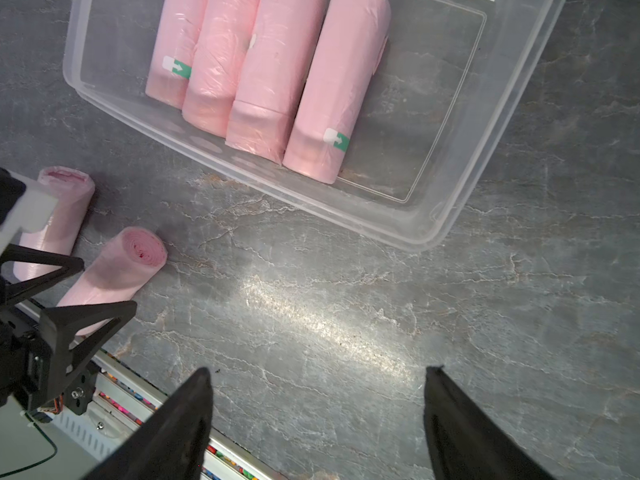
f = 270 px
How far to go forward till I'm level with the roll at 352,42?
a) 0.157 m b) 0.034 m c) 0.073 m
a
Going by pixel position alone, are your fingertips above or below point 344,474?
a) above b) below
a
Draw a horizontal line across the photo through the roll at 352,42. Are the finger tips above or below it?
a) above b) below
b
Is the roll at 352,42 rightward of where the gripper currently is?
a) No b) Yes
b
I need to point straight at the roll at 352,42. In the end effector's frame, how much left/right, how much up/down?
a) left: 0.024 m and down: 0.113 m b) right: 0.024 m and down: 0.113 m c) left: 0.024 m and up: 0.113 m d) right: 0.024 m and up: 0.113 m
d
